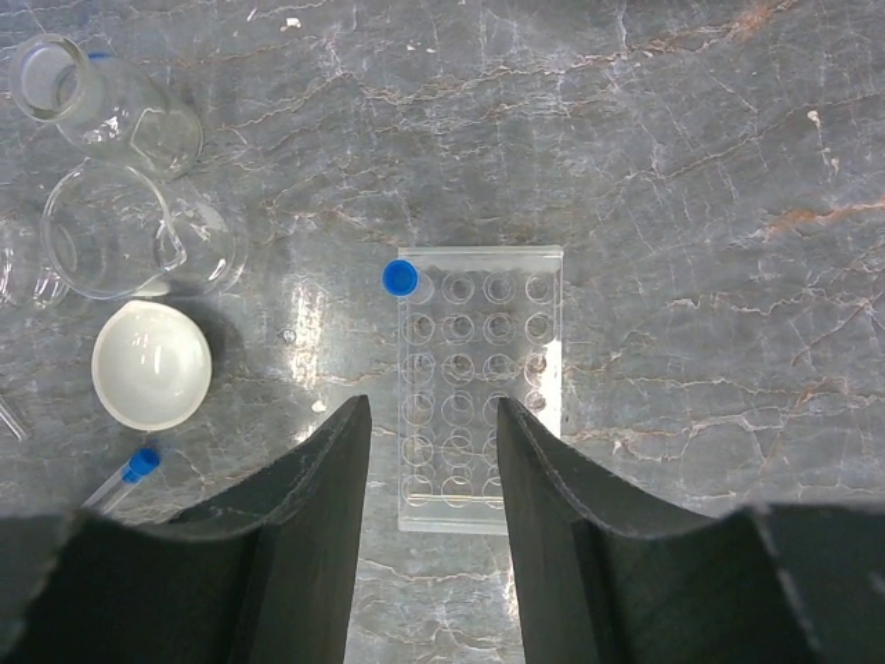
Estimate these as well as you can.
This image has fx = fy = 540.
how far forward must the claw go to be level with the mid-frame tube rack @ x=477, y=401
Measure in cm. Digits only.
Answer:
7.4
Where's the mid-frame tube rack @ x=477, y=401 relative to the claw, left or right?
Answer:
right
